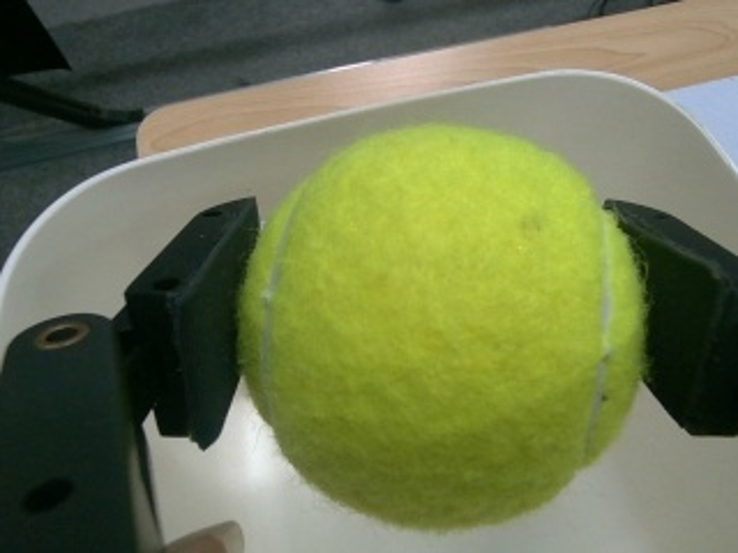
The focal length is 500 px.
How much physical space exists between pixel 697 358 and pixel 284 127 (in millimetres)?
109

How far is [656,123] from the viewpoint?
0.134 m

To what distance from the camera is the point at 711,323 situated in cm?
7.5

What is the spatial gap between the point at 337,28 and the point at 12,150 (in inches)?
33.68

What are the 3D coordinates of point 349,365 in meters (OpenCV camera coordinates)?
(-0.003, 0.013, 0.074)

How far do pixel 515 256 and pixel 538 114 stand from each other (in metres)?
0.092

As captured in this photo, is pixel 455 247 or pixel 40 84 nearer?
pixel 455 247

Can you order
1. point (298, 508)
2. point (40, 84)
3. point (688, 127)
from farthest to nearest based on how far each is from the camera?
point (40, 84)
point (298, 508)
point (688, 127)

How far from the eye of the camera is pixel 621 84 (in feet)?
0.439

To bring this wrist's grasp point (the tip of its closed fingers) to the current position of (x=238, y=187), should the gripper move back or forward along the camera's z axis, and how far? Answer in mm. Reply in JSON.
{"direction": "forward", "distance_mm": 40}

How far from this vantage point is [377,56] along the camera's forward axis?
4.300 feet

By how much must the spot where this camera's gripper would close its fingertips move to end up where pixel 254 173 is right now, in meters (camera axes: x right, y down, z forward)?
(-0.043, -0.025, 0.038)

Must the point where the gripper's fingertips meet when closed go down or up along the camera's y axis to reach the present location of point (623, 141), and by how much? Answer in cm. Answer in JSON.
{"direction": "up", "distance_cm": 3.5}

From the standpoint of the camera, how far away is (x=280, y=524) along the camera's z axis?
222 millimetres

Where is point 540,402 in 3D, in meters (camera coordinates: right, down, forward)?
(0.025, 0.018, 0.072)

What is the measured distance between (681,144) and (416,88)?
262 millimetres

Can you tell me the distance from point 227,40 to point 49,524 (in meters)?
1.509

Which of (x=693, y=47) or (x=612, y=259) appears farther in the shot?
(x=693, y=47)

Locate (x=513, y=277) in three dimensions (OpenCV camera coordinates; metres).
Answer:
(0.021, 0.000, 0.072)

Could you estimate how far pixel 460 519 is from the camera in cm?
8.1

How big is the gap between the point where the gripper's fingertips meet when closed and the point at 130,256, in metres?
0.091

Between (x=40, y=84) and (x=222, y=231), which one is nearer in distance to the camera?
(x=222, y=231)

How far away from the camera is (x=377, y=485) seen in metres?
0.078

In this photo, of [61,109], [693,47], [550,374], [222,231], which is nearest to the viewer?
[550,374]

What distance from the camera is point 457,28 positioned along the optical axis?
4.406 ft

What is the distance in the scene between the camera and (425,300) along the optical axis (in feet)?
0.234
